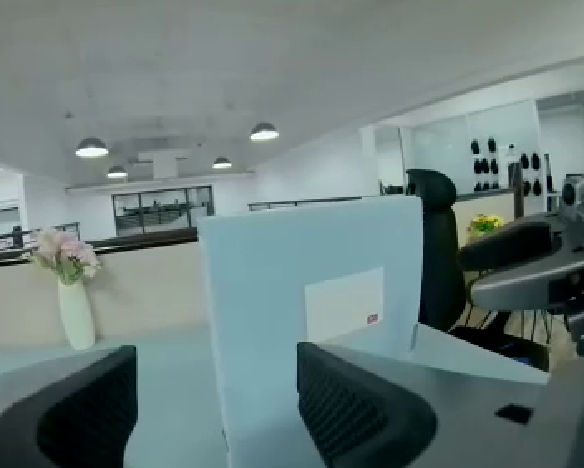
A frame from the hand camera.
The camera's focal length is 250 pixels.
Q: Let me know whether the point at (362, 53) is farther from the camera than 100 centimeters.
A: yes
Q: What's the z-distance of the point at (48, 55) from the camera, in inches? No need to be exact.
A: 69 inches
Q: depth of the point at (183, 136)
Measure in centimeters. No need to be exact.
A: 568 centimeters
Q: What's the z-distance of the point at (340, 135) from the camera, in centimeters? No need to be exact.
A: 489 centimeters
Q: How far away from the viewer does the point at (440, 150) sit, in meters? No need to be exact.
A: 4.69 meters
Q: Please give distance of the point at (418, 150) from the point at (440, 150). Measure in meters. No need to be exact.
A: 0.46 meters
